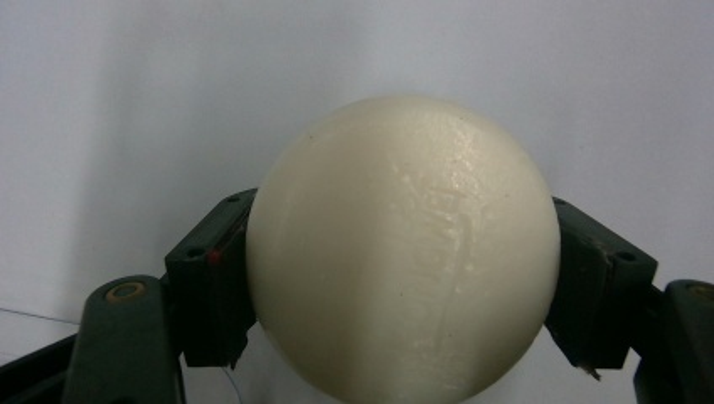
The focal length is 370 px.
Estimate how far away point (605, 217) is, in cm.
10.8
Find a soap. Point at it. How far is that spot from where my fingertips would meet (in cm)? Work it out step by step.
Where the fingertips would meet: pixel (388, 226), depth ≈ 11.4 cm
Soap: pixel (403, 244), depth ≈ 6.6 cm
Forward = object depth - fingertip depth = 6.6 - 11.4 = -4.8 cm
Right of the fingertips ≈ -0.1 cm
Down from the fingertips ≈ 0.0 cm
Total distance = sqrt(forward^2 + right^2 + down^2) = sqrt((-4.8)^2 + (-0.1)^2 + 0.0^2) = 4.8 cm
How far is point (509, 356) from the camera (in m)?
0.071
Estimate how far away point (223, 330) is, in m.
0.070
